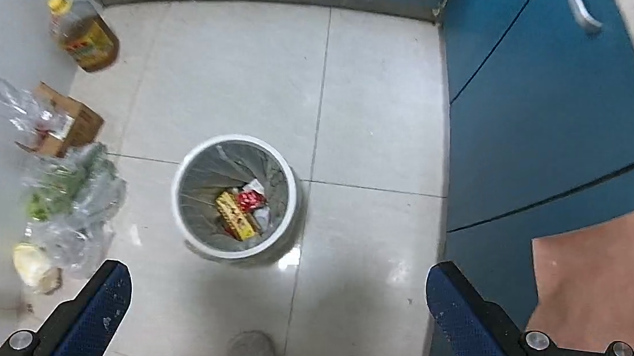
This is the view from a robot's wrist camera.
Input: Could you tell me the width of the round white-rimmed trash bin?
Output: 251 mm
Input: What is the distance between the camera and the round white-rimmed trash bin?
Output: 765 mm
